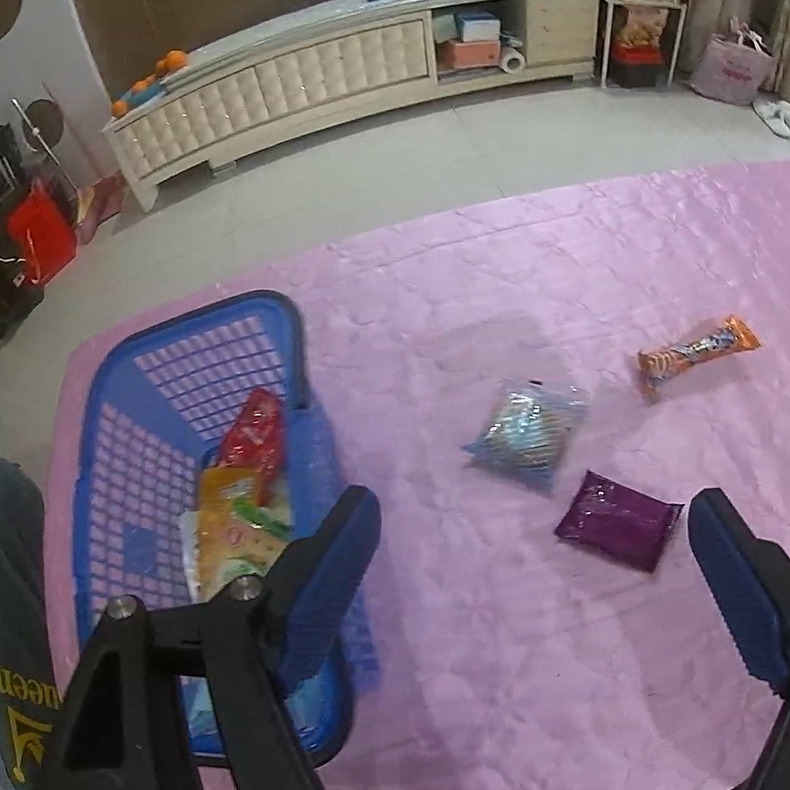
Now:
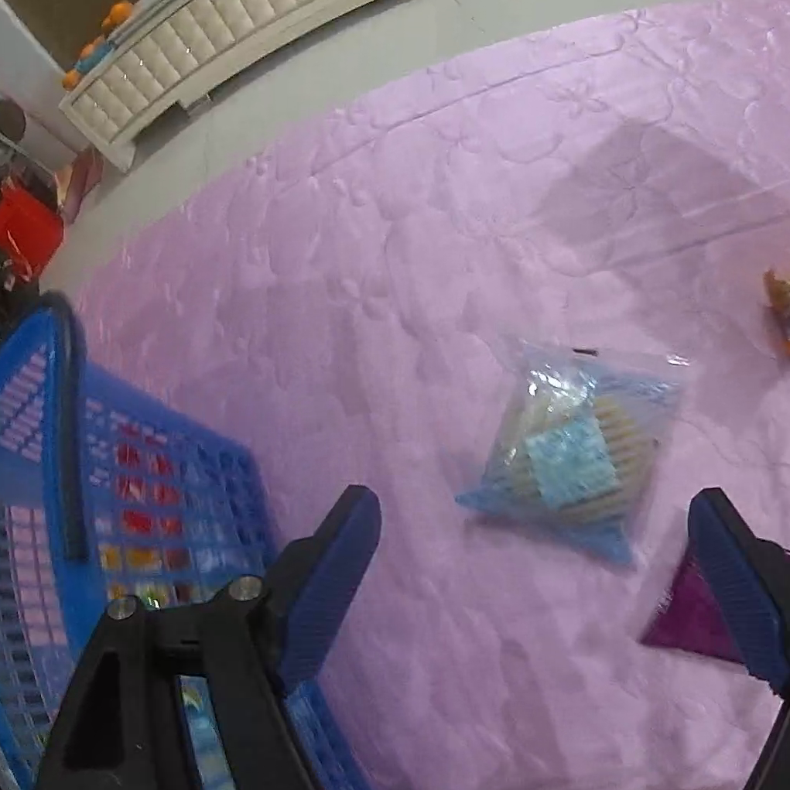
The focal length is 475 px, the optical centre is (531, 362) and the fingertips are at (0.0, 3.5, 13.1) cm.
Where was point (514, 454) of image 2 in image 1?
[495, 429]
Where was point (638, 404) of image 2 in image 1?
[561, 409]
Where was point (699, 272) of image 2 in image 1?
[604, 350]
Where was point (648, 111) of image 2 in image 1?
[588, 256]
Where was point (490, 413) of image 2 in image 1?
[483, 410]
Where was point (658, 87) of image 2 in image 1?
[598, 241]
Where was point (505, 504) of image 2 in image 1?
[489, 452]
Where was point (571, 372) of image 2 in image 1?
[529, 392]
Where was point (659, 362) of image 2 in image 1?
[575, 393]
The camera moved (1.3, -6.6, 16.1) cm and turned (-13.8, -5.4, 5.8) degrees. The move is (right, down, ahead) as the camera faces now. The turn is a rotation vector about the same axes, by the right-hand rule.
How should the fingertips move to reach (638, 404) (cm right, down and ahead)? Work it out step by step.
Same point in image 1: (561, 409)
Lens distortion: small
Without the rotation = (561, 409) rotated by (13.8, 5.4, -5.8) degrees = (606, 288)
Parallax in y = 288 - 404 = -116 px
Pixels from centre = 288 - 362 = -74 px
Depth = (focal length * move down - pixels from centre * move ahead) / parallax = (475 * (-6.6) - (-74) * 16.1) / (-116) = (-3135 - (-1191.4)) / (-116) = -1943.6 / (-116) = 16.8 cm
Right of the camera = (x - centre x) * depth / focal length = (638 - 531) * 16.8 / 475 = 3.8 cm
Down from the camera = (y - centre y) * depth / focal length = (404 - 362) * 16.8 / 475 = 1.5 cm
Offset = (right, down, depth) - fingertips = (3.8, 1.5, 16.8) - (0.0, 3.5, 13.1) = (3.8, -2.0, 3.7) cm
Between the fingers? no
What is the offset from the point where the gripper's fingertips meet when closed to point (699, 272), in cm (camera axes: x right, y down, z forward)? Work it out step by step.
Same point in image 1: (604, 350)
Lens distortion: too large to triangulate
Depth by eye: about 19.4 cm
Right of the camera: about 7.3 cm
Down from the camera: about -3.9 cm
Offset = (right, down, depth) - fingertips = (7.3, -3.9, 19.4) - (0.0, 3.5, 13.1) = (7.3, -7.4, 6.3) cm
Between the fingers? no
